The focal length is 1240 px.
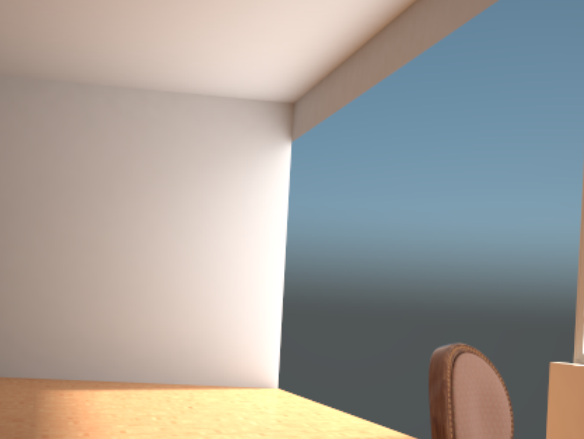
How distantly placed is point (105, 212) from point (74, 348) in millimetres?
1882

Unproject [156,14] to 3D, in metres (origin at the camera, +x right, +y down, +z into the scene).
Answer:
(-1.38, -2.08, 12.93)

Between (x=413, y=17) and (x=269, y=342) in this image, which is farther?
(x=269, y=342)

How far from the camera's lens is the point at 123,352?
16.9 metres

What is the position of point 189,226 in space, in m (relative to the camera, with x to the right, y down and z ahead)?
(-1.40, 0.10, 17.21)

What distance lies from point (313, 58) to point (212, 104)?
3.16 metres

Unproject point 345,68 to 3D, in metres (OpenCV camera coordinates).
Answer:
(0.62, -1.74, 14.48)

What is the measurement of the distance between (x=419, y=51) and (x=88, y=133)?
22.4 ft

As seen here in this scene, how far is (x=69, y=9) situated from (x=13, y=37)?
69.5 inches

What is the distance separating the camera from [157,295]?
1706 centimetres

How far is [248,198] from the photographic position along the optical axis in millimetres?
17378

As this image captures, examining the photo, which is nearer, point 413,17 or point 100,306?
point 413,17

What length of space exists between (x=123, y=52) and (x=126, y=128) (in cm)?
237

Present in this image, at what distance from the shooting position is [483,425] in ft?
10.1

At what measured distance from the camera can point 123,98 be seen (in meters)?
17.2

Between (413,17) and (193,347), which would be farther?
(193,347)

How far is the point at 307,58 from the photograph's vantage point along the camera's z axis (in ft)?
47.7

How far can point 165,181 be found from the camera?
56.4ft

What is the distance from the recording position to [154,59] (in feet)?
49.8

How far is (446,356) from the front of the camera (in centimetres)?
302

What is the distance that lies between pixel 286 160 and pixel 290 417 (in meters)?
5.95
